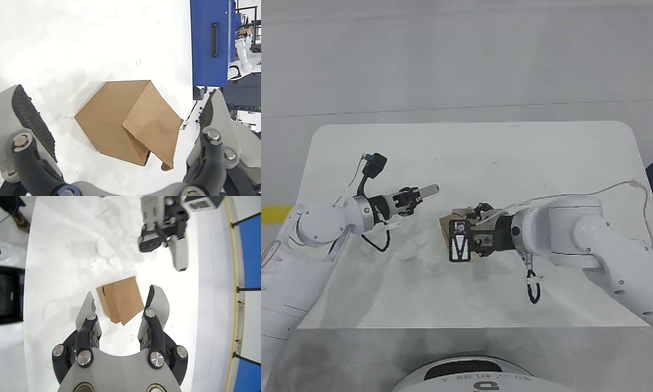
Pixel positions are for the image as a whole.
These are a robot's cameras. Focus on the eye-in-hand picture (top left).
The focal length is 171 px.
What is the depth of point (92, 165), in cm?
25.6
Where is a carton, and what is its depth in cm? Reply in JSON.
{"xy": [121, 122], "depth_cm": 18.2}
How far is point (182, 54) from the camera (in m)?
0.577
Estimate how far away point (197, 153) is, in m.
0.085
